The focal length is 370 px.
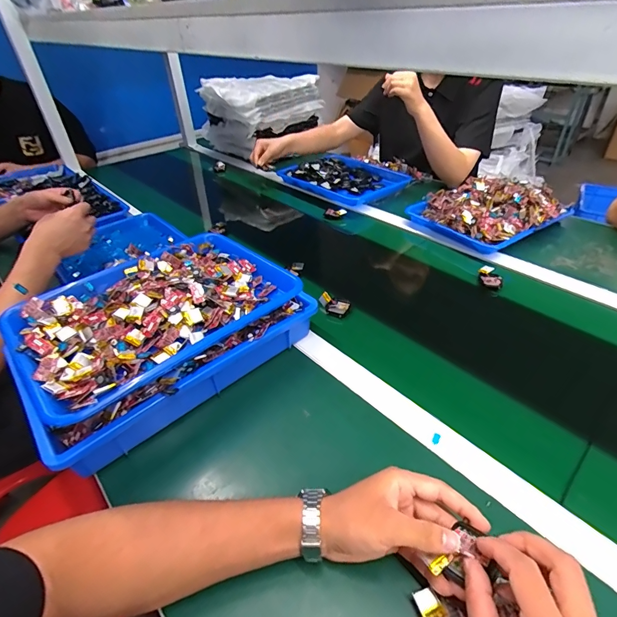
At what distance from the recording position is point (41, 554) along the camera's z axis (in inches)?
11.58

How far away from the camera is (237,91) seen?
3.650 ft

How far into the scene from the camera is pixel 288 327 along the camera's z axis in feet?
1.696

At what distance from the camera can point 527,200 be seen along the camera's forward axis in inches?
30.80

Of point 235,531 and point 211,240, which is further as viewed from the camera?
point 211,240

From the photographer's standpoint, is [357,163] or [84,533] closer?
[84,533]

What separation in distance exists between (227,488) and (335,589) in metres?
0.148

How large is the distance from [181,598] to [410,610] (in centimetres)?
19.5

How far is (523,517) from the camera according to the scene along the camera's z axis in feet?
1.203

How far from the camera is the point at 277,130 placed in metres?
1.140

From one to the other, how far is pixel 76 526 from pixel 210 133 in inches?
48.11

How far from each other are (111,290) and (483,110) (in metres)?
0.997

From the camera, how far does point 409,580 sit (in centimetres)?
32.9

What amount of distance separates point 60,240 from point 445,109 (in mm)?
1032

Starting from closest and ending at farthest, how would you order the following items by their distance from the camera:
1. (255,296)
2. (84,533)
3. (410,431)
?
(84,533)
(410,431)
(255,296)

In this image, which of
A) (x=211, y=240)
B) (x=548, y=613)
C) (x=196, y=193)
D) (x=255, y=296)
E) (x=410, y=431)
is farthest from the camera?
(x=196, y=193)

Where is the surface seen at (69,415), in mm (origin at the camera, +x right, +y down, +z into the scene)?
(-224, 100, 349)

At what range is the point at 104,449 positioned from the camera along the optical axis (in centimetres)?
40.0

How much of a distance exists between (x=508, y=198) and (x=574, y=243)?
16.1 cm

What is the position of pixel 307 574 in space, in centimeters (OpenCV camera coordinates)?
(-0.1, 24.2, 33.8)

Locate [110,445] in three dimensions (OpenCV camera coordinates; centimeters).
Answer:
(-21.6, 14.9, 40.5)

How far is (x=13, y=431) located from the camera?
0.672m

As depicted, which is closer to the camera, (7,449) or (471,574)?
(471,574)
